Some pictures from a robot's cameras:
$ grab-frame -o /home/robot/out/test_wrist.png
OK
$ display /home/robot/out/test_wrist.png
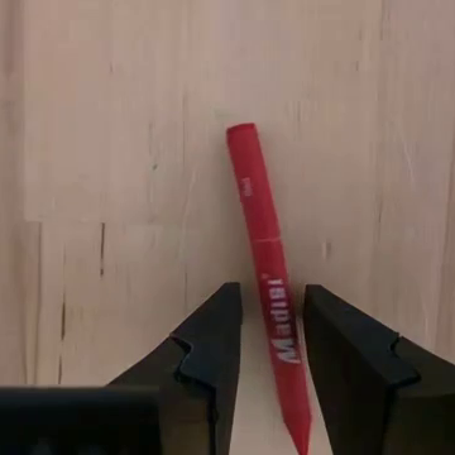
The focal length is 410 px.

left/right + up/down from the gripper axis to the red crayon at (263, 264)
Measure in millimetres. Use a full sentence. The alignment correction needed for the red crayon at (263, 264) in the gripper's own frame is 5 mm left and 14 mm up.
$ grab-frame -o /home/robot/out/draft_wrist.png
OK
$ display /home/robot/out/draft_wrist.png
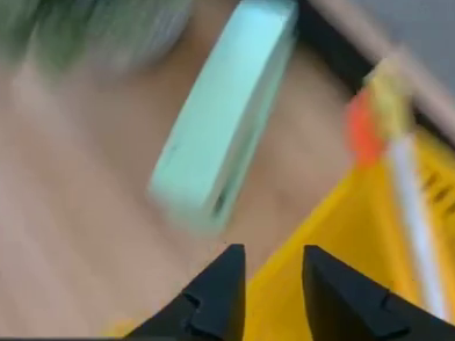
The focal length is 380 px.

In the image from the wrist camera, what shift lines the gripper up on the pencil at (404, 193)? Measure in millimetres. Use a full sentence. The lateral and vertical move bringing the gripper in line with the pencil at (404, 193) is 48 mm right and 8 mm up.
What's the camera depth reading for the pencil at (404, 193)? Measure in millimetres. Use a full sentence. From where the picture was taken, the pencil at (404, 193) is about 137 mm away.
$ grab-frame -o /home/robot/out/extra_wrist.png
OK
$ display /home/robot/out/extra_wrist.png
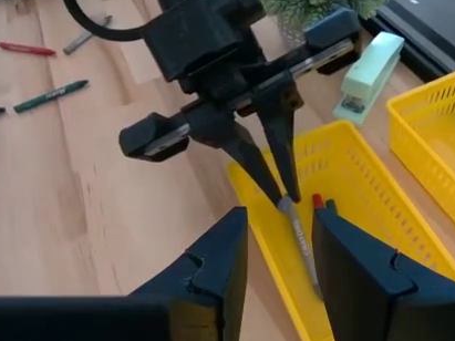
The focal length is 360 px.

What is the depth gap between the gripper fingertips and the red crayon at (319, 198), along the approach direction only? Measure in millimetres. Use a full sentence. Looking down the gripper's axis, the fingertips are behind the red crayon at (319, 198) by 195 mm.
